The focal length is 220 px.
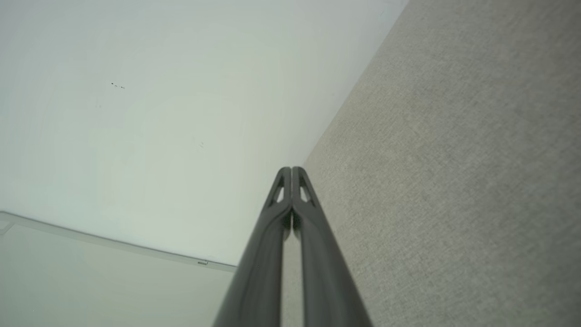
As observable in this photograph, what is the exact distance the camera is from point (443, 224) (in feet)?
0.512

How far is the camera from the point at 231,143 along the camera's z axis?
67.1cm

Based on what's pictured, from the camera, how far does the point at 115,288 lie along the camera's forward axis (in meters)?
0.871

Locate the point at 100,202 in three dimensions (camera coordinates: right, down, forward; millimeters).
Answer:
(-707, 153, 811)

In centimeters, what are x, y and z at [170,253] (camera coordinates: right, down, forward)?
(-53.0, 40.9, 98.2)

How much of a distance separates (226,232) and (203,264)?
273mm

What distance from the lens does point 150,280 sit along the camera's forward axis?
943mm

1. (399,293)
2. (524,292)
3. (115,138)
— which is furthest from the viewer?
(115,138)

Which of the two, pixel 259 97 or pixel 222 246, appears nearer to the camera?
pixel 259 97

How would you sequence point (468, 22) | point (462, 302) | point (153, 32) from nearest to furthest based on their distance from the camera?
point (462, 302) → point (468, 22) → point (153, 32)

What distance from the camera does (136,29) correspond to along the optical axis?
507mm

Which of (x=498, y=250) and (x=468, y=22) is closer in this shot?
(x=498, y=250)

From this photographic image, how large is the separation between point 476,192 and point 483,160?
23mm

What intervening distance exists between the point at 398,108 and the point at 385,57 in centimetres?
12.3

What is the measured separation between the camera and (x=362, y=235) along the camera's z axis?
225 mm

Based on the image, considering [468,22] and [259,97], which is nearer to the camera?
[468,22]

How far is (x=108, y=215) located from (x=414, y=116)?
107.3 cm

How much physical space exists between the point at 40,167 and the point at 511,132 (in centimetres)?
114.1

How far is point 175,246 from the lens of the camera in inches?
37.64

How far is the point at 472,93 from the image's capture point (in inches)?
6.63

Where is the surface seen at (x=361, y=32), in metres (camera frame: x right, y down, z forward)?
(0.168, -0.300, 0.509)

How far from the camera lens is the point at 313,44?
0.525 meters

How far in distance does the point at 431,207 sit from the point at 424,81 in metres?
0.130
